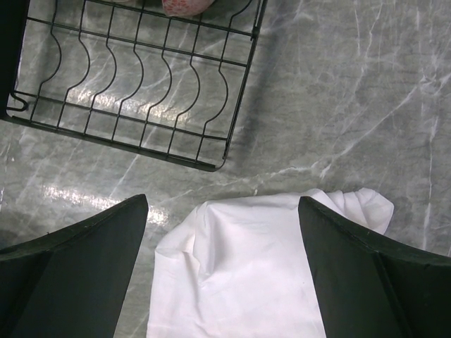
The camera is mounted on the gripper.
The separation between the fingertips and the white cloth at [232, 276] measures 9.5 in.
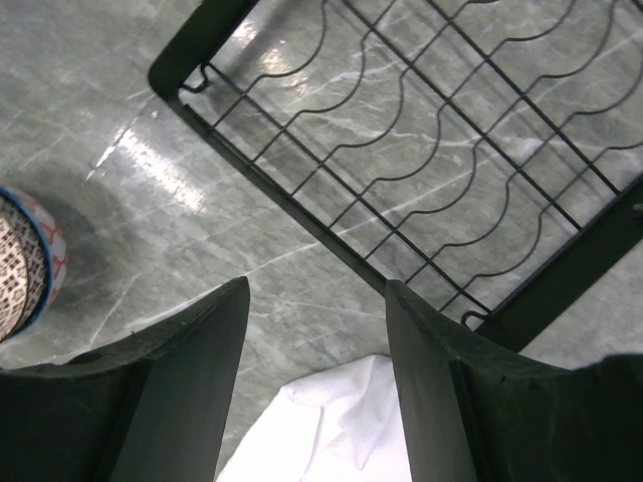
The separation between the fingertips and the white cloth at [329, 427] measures 9.3 in.
